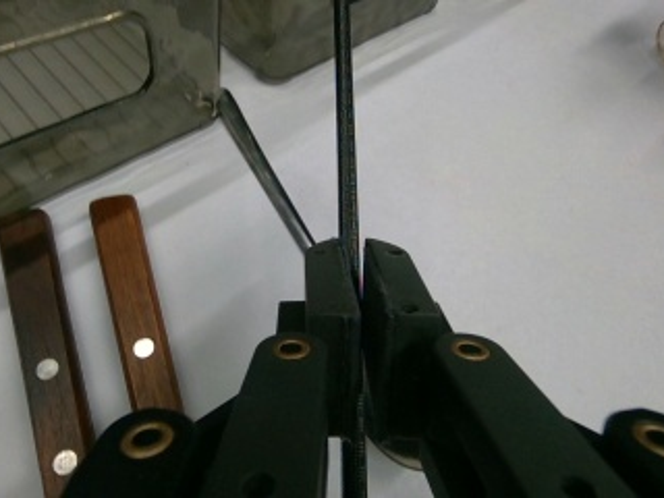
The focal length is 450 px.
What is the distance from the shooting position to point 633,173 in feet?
0.809

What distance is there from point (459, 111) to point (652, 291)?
12.6 cm

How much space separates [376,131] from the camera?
0.739 feet

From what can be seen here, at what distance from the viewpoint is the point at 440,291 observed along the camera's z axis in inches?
7.14

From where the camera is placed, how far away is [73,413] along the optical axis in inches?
4.78

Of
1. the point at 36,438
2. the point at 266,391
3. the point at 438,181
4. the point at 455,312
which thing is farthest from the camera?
the point at 438,181

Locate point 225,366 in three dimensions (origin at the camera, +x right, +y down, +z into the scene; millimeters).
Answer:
(-36, 39, 148)

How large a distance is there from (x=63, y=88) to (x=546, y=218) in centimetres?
22.9

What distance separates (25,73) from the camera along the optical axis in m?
0.195

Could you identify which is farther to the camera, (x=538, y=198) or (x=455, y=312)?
(x=538, y=198)

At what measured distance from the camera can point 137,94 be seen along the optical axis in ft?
0.523

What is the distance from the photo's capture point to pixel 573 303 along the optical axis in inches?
7.50

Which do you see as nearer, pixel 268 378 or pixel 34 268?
pixel 268 378

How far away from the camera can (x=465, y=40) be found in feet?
0.944

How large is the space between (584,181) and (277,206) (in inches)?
6.31

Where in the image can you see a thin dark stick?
(345, 125)

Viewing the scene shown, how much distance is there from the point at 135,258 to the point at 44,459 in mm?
64

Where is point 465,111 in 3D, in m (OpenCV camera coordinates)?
(0.073, -0.075, 0.248)
